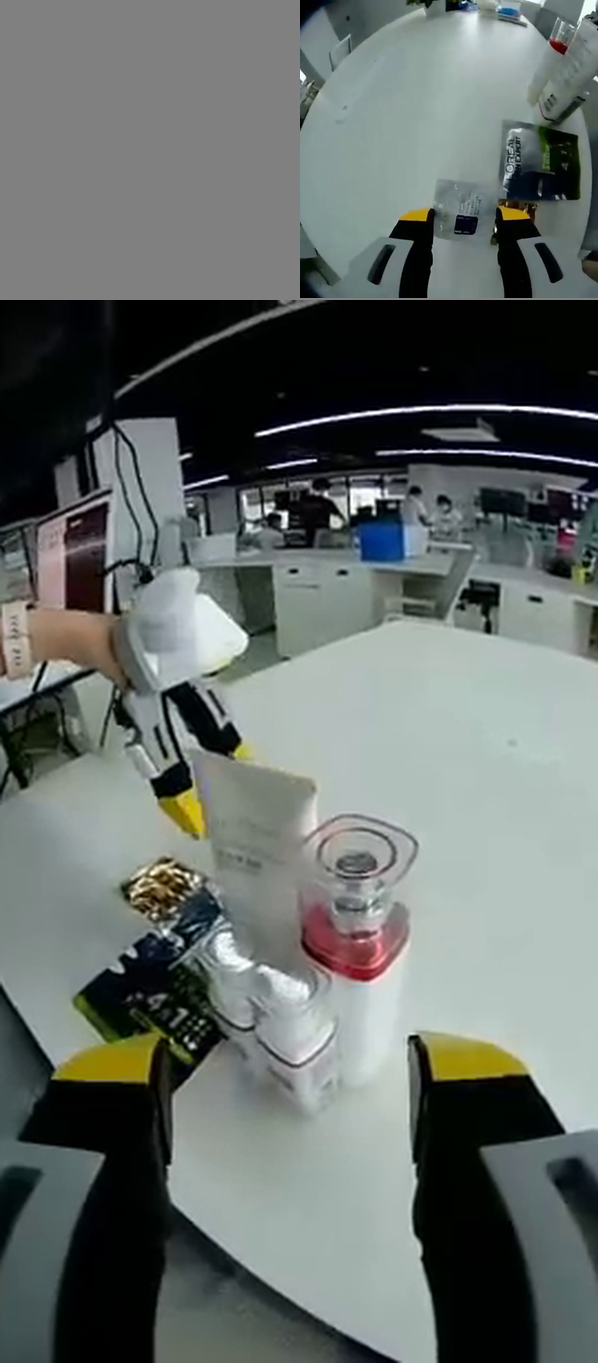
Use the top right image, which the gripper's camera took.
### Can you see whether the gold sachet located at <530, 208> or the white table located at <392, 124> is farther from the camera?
the white table

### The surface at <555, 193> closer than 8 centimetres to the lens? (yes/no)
no

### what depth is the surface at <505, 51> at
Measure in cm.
25.4 centimetres

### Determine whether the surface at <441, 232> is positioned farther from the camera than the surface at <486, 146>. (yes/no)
no

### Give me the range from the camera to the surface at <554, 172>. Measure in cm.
14.7 centimetres

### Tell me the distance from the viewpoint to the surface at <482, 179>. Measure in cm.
16.5 centimetres

